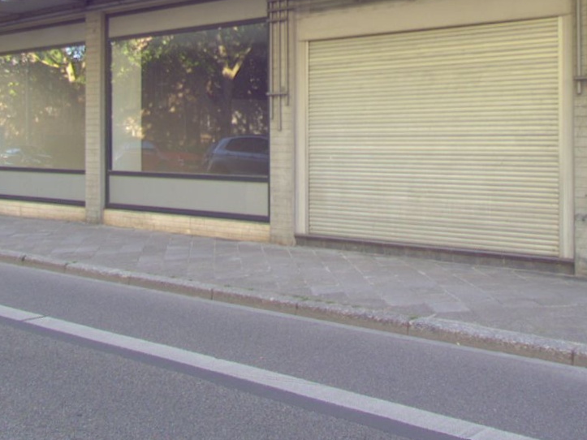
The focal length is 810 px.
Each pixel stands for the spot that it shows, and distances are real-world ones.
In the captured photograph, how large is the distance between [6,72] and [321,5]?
8471 mm

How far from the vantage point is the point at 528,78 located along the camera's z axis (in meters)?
8.47

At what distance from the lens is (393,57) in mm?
9451

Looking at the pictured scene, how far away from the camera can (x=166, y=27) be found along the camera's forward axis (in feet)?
38.9

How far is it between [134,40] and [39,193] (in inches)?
131

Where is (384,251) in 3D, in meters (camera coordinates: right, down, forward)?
(1.07, 0.35, 9.72)

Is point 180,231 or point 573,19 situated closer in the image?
point 573,19

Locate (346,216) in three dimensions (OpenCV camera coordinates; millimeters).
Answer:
(645, -55, 10087)

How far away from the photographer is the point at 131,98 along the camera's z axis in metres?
13.3

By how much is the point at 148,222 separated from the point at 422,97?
16.4 ft

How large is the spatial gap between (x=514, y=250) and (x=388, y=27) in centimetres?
286

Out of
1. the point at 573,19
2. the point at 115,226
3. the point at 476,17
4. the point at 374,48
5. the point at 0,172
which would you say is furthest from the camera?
the point at 0,172

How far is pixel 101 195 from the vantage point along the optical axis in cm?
1300

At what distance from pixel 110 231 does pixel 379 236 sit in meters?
4.80

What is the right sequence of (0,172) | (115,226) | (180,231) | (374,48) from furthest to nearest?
(0,172) > (115,226) > (180,231) > (374,48)

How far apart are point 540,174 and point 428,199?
4.41ft

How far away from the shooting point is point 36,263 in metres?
10.1

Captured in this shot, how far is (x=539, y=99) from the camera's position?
27.7 ft

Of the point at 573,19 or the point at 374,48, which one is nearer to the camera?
the point at 573,19

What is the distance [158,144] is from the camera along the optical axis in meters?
19.1

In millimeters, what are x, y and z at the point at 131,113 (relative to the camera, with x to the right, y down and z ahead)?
(-2702, -1726, 13314)

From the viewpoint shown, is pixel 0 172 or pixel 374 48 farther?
pixel 0 172

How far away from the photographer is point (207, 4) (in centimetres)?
1129
